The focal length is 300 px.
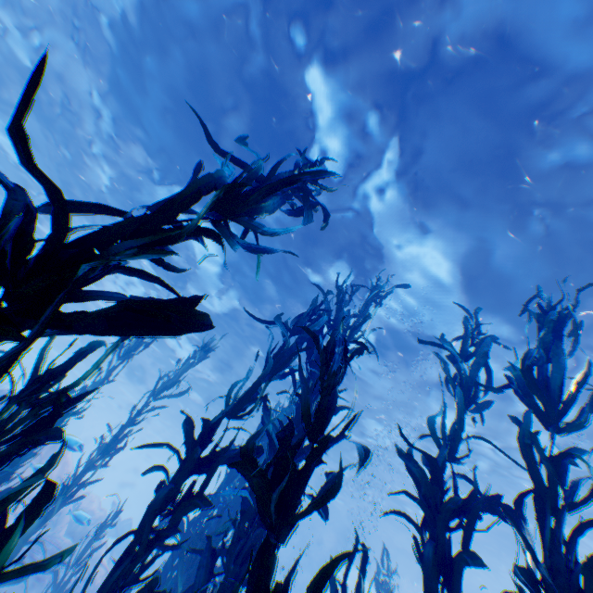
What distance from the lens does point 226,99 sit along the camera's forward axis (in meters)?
9.07

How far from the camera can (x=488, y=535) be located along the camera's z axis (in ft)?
61.4

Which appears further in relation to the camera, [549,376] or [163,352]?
[163,352]

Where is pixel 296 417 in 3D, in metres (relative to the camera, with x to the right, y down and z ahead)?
(-0.01, 1.59, 3.89)

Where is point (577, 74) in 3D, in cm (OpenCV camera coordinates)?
(558, -440, 588)

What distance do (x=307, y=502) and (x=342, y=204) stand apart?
29055 mm

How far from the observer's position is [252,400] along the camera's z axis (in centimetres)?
335

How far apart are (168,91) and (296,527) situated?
33118 mm

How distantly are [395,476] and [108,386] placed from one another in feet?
110

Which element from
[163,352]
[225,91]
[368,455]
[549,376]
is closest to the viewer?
[368,455]

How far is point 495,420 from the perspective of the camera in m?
12.5

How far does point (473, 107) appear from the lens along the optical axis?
683 centimetres

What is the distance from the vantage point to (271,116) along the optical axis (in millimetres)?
8820

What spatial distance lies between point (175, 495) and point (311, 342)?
2.47 m

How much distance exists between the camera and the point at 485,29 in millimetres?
6027

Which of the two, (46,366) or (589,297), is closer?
(589,297)

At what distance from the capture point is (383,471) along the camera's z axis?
1945cm

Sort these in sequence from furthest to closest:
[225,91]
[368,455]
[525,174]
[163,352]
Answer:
[163,352], [225,91], [525,174], [368,455]

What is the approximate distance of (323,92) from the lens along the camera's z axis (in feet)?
25.9

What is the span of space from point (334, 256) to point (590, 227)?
6.87 meters

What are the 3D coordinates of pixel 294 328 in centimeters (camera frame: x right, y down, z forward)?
(-3, 46, 428)

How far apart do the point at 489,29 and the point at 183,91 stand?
27.4 feet

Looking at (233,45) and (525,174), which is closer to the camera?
(525,174)
